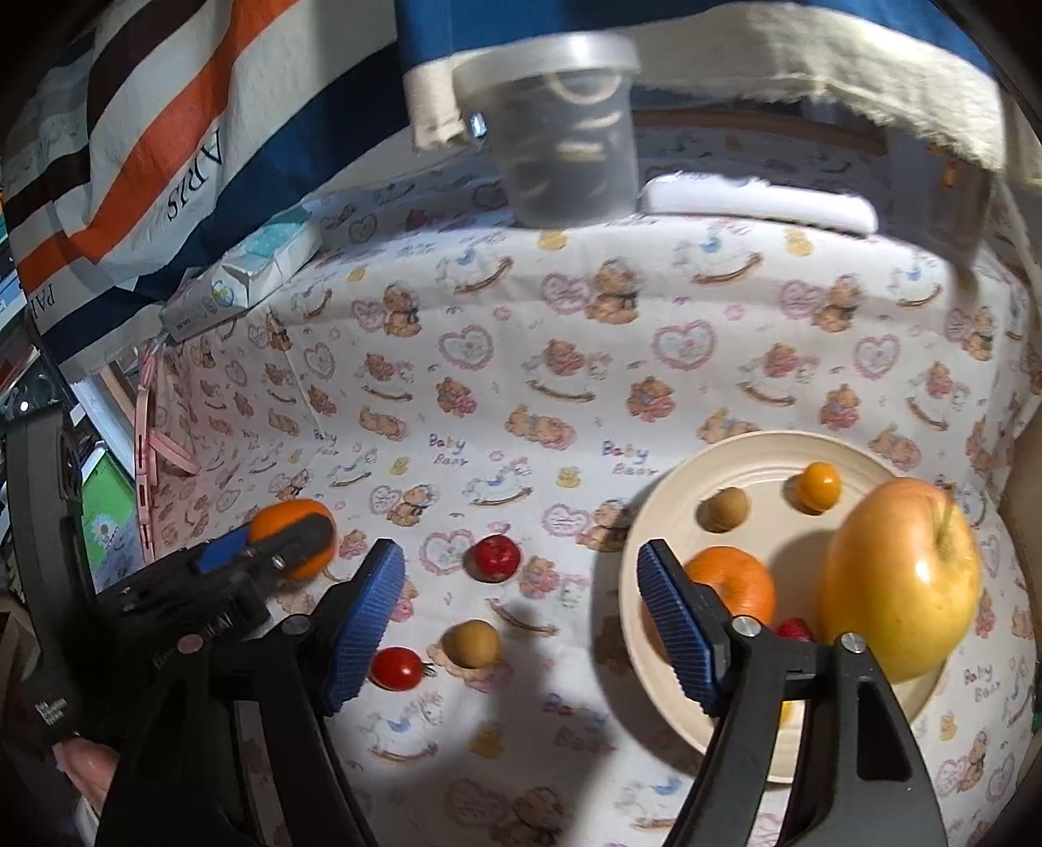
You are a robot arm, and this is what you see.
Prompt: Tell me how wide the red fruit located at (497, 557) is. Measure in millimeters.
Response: Approximately 27 millimeters.

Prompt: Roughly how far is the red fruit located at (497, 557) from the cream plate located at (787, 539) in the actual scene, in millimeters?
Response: Approximately 163 millimeters.

